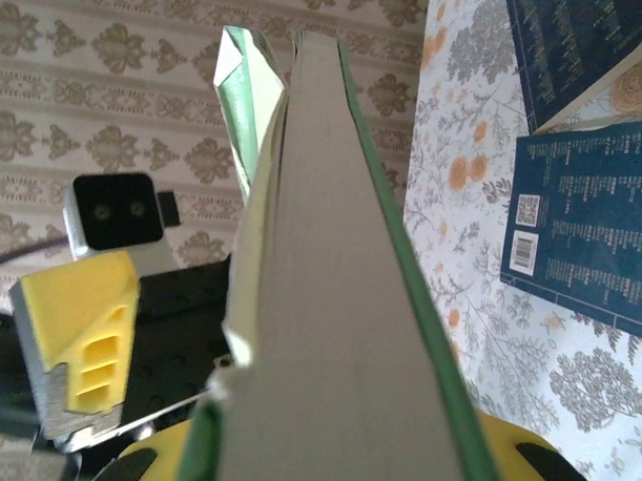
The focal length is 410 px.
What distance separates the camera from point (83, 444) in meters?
0.158

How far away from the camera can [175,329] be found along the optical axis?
0.209 meters

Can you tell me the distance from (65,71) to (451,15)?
527 millimetres

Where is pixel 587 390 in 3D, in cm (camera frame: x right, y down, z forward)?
(18.3, 10.3, 27.4)

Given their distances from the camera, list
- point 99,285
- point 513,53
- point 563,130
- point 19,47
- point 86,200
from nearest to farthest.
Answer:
point 99,285, point 86,200, point 563,130, point 513,53, point 19,47

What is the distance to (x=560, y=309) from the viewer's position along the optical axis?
30.5cm

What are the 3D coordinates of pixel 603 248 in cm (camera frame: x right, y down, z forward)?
(18.4, 0.5, 26.1)

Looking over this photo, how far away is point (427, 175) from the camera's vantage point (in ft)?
1.784

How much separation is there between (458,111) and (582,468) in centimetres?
36.8

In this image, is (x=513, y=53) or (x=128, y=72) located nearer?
(x=513, y=53)

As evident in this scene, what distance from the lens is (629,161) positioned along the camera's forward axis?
0.807 ft

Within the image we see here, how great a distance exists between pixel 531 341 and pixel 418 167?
0.307 metres

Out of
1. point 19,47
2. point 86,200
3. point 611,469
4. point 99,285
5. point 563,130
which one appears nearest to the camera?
point 99,285

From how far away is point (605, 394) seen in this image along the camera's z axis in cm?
26.1

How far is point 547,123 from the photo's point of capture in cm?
32.5

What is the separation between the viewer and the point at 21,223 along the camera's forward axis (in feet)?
1.918

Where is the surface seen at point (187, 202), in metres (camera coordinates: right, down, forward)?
(-0.202, -0.058, 0.626)

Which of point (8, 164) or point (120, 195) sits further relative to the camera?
point (8, 164)

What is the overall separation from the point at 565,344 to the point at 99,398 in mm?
300

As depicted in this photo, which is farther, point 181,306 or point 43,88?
point 43,88

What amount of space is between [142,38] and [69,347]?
590mm

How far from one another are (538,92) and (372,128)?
1.149ft

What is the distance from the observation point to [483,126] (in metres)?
0.423
